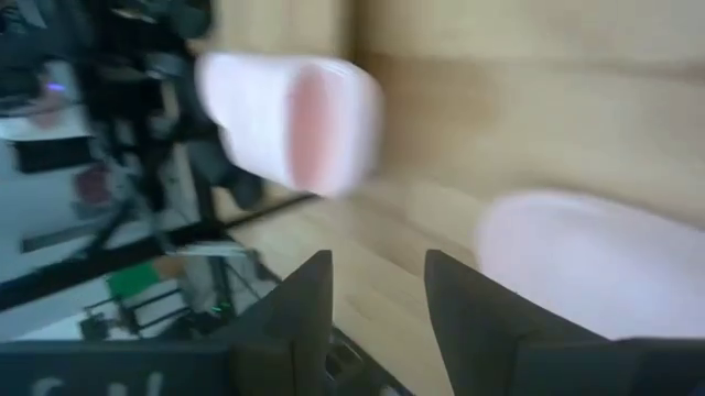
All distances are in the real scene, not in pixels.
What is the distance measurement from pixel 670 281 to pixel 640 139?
6.9 centimetres

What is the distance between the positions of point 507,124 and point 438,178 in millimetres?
68

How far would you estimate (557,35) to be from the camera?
0.188 meters

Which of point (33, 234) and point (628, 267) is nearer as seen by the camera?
point (628, 267)

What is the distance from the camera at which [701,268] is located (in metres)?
0.158

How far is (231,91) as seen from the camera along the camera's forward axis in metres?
0.271

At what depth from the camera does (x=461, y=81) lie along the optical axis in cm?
23.8

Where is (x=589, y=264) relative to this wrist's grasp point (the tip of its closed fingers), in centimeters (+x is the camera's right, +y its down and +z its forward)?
(10.3, 1.2, 5.8)

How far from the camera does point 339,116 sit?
8.67 inches

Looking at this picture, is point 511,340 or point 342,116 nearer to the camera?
point 511,340

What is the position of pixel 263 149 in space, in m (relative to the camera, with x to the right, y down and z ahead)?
(-0.063, -0.038, 0.259)

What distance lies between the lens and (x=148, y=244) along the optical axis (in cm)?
66.0

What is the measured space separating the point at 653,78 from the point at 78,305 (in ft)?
21.441

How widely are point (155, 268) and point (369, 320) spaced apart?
6102 mm

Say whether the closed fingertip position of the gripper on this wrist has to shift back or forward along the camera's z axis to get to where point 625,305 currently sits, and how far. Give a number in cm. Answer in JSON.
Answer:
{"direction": "forward", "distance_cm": 4.8}

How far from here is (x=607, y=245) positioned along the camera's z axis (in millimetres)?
168

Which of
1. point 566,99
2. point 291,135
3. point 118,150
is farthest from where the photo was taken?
point 118,150

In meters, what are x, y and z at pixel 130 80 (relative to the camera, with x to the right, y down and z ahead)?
(-0.522, -0.284, 0.836)

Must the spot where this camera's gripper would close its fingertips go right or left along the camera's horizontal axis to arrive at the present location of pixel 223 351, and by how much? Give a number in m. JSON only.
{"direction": "left", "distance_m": 0.023}

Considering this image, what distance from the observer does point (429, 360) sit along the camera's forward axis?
0.348 meters

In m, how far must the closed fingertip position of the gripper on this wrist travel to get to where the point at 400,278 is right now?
0.245

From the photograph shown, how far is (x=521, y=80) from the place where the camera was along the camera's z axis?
0.208m

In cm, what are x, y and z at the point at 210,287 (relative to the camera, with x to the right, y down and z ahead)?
(-33.3, 20.7, 84.4)

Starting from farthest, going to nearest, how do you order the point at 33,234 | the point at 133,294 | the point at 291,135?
the point at 133,294 → the point at 33,234 → the point at 291,135

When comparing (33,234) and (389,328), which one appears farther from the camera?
(33,234)

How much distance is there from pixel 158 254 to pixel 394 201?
0.546 m

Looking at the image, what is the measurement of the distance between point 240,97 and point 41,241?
6.119 meters
